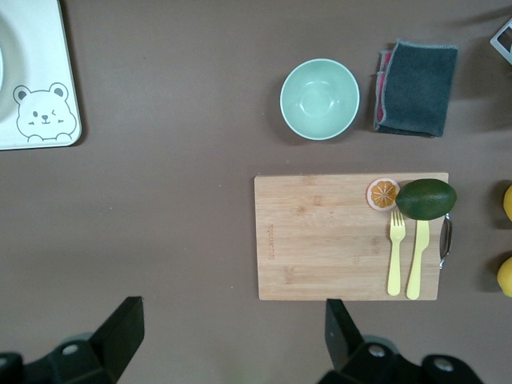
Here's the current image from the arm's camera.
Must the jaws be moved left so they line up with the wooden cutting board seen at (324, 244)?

no

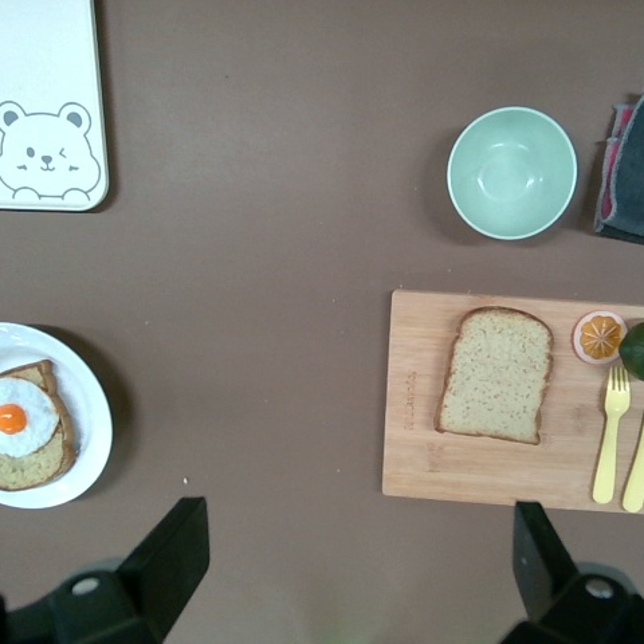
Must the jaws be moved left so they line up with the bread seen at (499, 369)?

no

